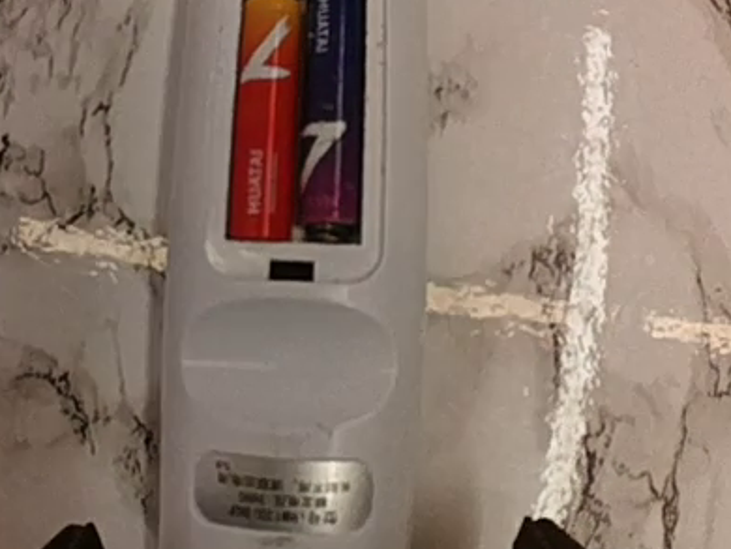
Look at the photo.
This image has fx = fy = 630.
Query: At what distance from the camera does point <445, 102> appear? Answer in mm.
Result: 121 mm
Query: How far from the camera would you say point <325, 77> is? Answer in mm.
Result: 99 mm
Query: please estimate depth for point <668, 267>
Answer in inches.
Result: 5 in
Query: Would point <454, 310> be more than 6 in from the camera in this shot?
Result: no
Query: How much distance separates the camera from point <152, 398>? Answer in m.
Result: 0.11 m
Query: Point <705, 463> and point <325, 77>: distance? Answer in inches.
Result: 4 in
